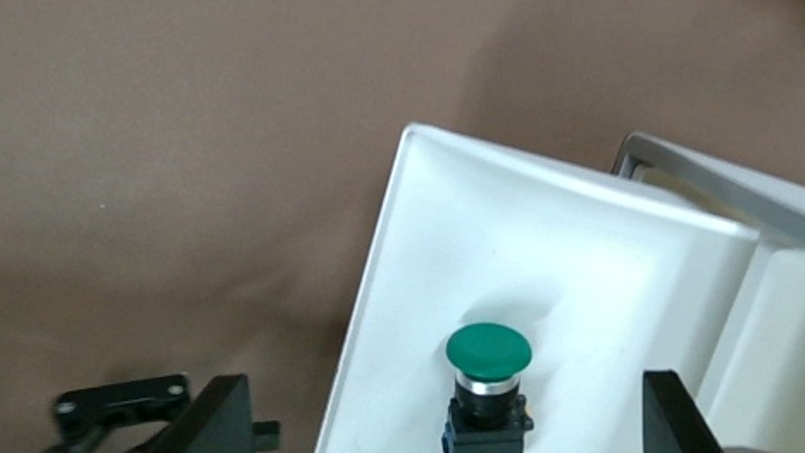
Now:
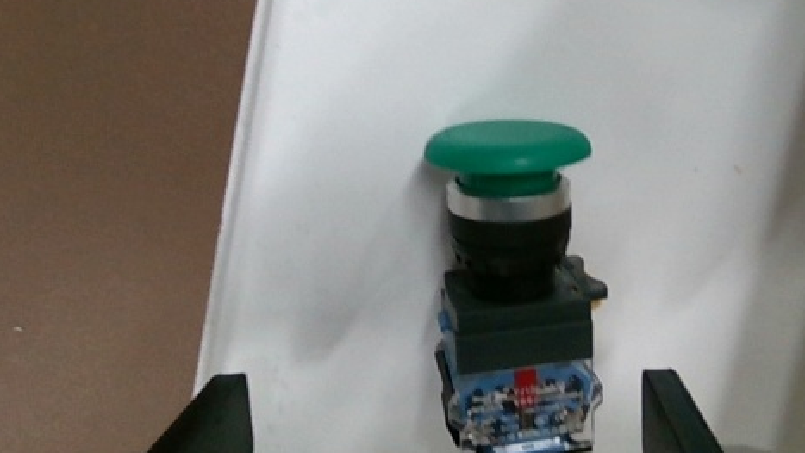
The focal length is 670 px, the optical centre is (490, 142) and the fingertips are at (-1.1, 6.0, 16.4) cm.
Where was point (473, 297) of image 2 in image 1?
[465, 423]
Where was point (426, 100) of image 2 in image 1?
[450, 312]
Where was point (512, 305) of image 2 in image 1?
[484, 431]
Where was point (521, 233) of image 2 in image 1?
[492, 399]
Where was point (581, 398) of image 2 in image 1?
out of view
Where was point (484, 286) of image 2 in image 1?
[471, 419]
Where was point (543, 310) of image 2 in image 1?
[499, 435]
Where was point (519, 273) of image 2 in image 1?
[489, 416]
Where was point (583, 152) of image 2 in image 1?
[527, 362]
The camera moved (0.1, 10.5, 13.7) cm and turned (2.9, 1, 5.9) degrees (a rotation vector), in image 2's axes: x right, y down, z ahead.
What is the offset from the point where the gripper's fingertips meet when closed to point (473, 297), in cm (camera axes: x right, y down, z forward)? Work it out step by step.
Same point in image 1: (465, 423)
Lens distortion: small
Corrected for the turn = (465, 423) rotated by (-2.9, -1, -5.9) degrees = (484, 466)
Parallax in y = 466 - 297 = 169 px
Pixels from centre = 466 - 142 = 324 px
Depth = (focal length * move down - pixels from centre * move ahead) / parallax = (670 * 10.5 - 324 * 13.7) / 169 = (7035 - 4438.8) / 169 = 2596.2 / 169 = 15.4 cm
Right of the camera = (x - centre x) * depth / focal length = (473 - 490) * 15.4 / 670 = -0.4 cm
Down from the camera = (y - centre y) * depth / focal length = (297 - 142) * 15.4 / 670 = 3.6 cm
Offset = (right, down, depth) - fingertips = (-0.4, 3.6, 15.4) - (-1.1, 6.0, 16.4) = (0.7, -2.4, -1.0) cm
Would closing now pinch that exact spot? no
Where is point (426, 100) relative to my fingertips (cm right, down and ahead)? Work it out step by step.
Same point in image 1: (450, 312)
Lens distortion: small
Corrected for the turn = (450, 312) rotated by (-2.9, -1, -5.9) degrees = (457, 353)
Parallax in y = 353 - 100 = 253 px
Pixels from centre = 353 - 142 = 211 px
Depth = (focal length * move down - pixels from centre * move ahead) / parallax = (670 * 10.5 - 211 * 13.7) / 253 = (7035 - 2890.7) / 253 = 4144.3 / 253 = 16.4 cm
Right of the camera = (x - centre x) * depth / focal length = (426 - 490) * 16.4 / 670 = -1.6 cm
Down from the camera = (y - centre y) * depth / focal length = (100 - 142) * 16.4 / 670 = -1.0 cm
Offset = (right, down, depth) - fingertips = (-1.6, -1.0, 16.4) - (-1.1, 6.0, 16.4) = (-0.5, -7.0, 0.0) cm
Would closing now pinch that exact spot? no
